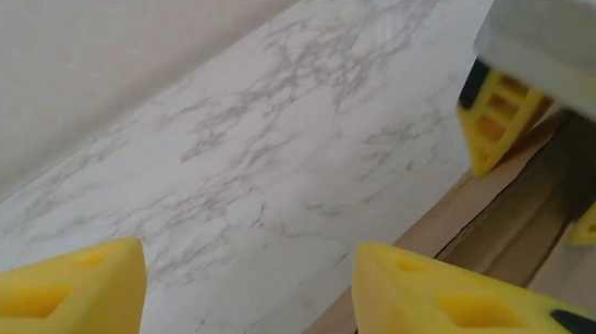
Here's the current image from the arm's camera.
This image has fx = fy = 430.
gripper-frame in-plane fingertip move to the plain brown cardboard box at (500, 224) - 92 mm right, then 34 mm down
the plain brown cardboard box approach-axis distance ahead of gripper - 51 mm
